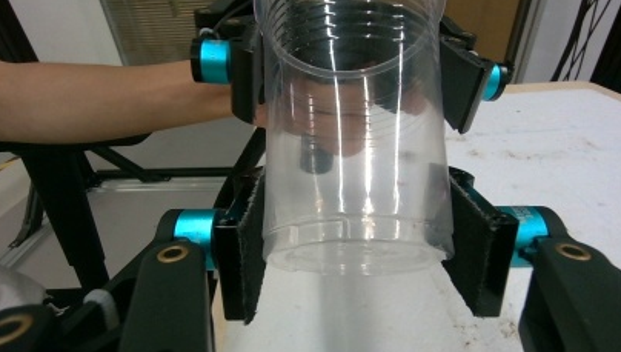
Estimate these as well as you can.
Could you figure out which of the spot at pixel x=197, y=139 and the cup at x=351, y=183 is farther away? spot at pixel x=197, y=139
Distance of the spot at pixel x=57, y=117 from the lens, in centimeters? 32.8
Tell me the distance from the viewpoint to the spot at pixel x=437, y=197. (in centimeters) 8.2
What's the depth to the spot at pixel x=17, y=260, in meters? 1.144
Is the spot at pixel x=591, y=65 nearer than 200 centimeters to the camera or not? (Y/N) Y
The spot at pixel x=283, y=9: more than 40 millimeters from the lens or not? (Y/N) Y
